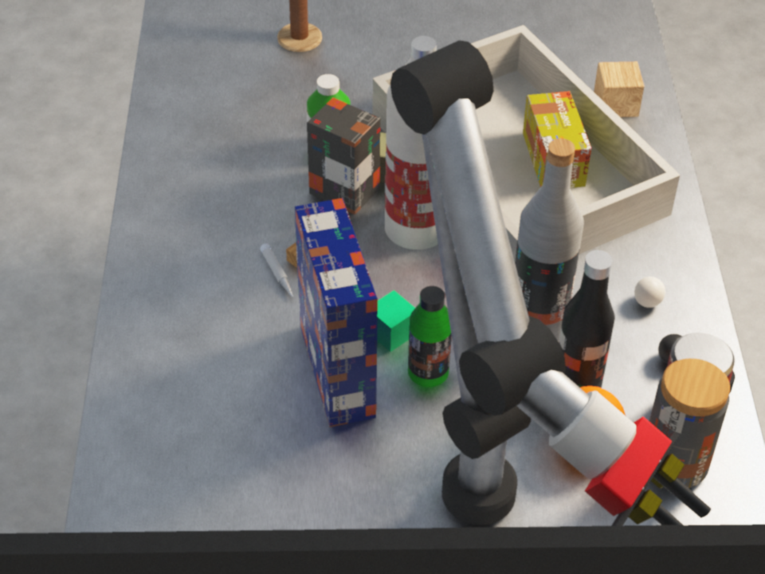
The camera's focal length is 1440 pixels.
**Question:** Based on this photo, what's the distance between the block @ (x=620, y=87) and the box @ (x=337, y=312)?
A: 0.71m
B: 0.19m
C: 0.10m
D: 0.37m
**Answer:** A

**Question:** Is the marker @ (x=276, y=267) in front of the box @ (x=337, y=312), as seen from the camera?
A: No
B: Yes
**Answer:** A

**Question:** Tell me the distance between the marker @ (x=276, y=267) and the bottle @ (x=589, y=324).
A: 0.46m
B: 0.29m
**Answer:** A

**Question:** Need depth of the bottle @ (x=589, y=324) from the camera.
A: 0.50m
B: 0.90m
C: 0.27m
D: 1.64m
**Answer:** D

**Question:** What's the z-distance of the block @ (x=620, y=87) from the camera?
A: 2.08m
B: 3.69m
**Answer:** A

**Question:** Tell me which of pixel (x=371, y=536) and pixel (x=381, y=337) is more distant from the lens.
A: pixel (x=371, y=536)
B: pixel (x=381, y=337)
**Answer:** B

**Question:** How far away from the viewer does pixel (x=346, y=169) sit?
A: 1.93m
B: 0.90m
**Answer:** A

